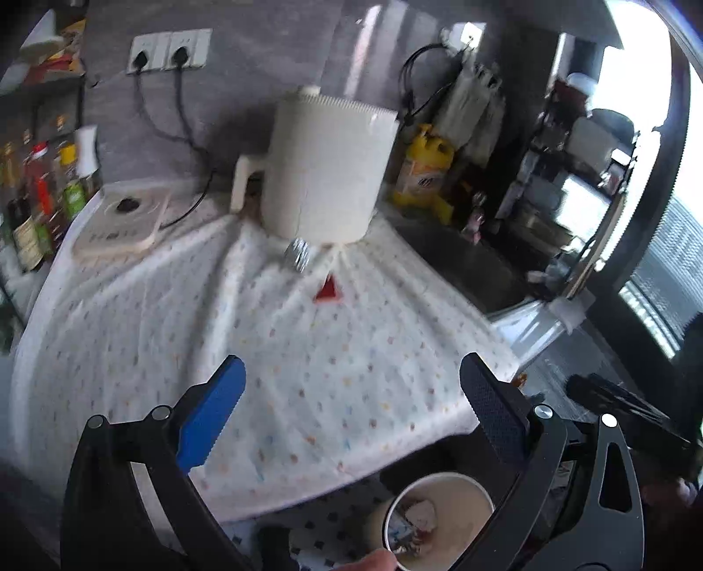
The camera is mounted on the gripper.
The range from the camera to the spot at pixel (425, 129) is 61.1 centimeters.
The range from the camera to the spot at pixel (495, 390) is 8.0 centimeters.
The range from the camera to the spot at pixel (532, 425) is 6.2 centimeters.
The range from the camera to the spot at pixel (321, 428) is 23.7 centimeters.
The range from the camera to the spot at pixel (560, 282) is 53.0 centimeters.
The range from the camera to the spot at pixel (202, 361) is 25.0 centimeters.
